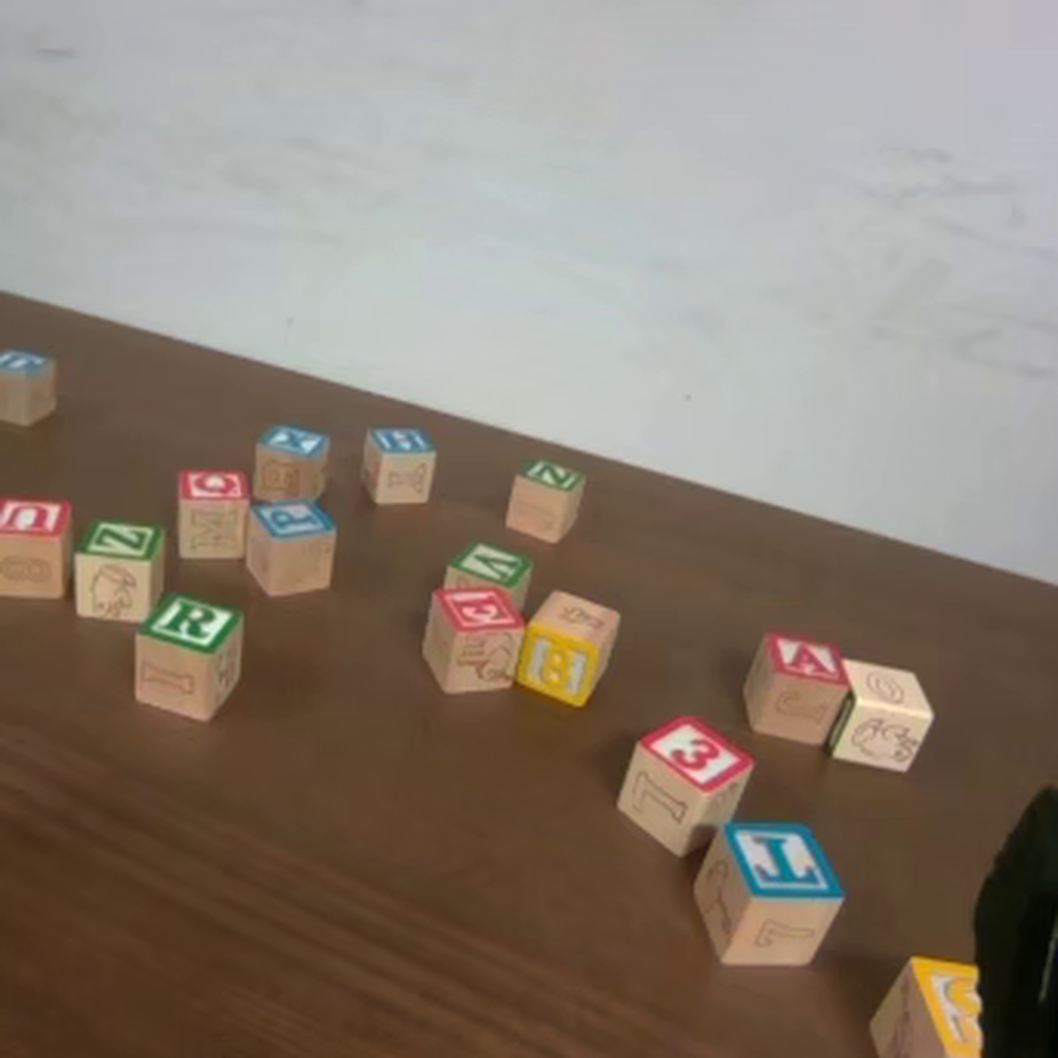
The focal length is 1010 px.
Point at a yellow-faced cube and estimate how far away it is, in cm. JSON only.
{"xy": [575, 627], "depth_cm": 40.3}
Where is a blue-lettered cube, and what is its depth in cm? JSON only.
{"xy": [291, 538], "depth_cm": 43.5}
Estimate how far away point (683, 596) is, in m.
0.50
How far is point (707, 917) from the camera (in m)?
0.32
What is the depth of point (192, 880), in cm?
30.6
